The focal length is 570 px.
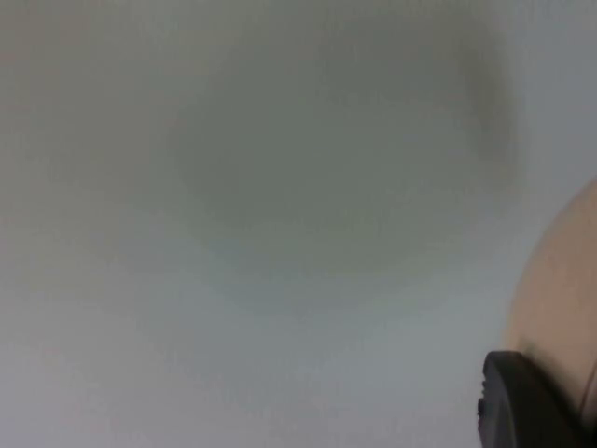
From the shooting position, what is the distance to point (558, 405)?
0.308 feet

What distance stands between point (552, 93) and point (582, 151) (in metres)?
0.032

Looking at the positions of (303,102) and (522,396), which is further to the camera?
(303,102)

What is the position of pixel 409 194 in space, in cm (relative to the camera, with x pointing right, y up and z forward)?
(5.0, 1.8, 26.4)

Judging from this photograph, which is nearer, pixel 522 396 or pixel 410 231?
pixel 522 396

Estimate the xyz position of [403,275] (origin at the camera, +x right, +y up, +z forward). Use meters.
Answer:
(0.048, -0.020, 0.270)

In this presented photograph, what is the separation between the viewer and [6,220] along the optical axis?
237 mm

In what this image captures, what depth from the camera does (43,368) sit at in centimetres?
24.9

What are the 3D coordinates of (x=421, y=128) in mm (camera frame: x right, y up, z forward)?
(54, 48, 260)

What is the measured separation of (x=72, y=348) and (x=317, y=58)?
0.539 ft

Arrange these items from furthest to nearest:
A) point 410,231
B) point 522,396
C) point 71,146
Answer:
point 410,231, point 71,146, point 522,396

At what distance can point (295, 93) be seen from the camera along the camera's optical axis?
248 millimetres

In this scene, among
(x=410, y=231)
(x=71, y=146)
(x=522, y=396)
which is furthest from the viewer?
(x=410, y=231)

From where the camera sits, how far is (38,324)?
245 mm

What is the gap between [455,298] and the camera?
27.6 centimetres

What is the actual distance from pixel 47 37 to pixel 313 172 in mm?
120

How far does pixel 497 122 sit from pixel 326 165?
83 millimetres

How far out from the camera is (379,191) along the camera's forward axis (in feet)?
0.859

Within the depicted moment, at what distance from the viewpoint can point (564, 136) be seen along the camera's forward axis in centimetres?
27.3

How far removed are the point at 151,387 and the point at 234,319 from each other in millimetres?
48

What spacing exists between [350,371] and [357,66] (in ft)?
0.462

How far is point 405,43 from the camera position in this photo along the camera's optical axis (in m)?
0.253
